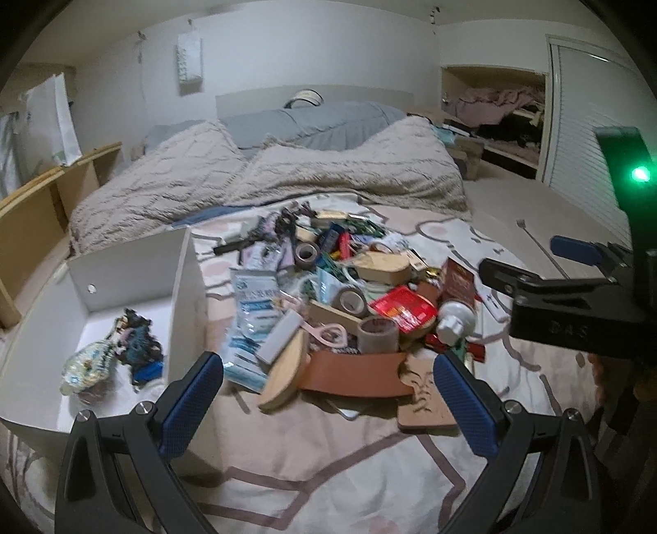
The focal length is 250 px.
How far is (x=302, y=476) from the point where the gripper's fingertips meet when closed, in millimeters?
141

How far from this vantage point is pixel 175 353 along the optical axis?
166mm

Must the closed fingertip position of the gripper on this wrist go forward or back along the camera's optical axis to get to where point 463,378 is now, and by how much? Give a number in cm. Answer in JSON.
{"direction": "back", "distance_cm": 4.8}

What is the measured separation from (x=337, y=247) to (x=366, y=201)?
247mm

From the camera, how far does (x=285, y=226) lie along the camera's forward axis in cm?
39.2

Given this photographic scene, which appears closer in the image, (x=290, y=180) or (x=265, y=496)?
(x=265, y=496)

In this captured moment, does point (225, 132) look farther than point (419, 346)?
Yes

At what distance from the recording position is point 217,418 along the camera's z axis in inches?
8.51

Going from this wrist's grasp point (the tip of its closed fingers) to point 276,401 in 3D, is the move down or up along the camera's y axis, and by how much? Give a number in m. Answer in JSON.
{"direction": "down", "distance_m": 0.082}

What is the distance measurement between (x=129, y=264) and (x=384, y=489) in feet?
1.467

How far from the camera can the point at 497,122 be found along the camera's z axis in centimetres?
91.1

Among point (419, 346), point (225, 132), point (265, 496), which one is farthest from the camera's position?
point (225, 132)

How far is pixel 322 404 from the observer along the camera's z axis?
230mm

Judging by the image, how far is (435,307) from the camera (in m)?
0.292

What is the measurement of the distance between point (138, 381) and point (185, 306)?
0.129 m

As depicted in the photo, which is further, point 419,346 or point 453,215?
point 453,215

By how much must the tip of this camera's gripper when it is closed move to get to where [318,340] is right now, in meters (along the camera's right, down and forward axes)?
(-0.009, 0.029, 0.144)

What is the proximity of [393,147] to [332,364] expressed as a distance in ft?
2.262

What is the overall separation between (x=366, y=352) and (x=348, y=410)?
2.47 inches

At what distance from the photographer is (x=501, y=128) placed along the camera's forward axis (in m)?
0.960

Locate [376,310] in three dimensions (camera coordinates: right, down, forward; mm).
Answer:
(60, 33, 294)

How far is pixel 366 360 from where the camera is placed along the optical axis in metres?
0.234

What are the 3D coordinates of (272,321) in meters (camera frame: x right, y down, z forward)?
(-0.064, 0.047, 0.296)

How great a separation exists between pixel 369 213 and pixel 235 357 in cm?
44.3

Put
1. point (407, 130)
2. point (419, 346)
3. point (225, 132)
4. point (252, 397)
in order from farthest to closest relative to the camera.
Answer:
1. point (225, 132)
2. point (407, 130)
3. point (419, 346)
4. point (252, 397)

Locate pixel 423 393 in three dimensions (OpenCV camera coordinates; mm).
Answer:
(94, 107, 215)

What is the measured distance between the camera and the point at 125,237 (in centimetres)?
47.2
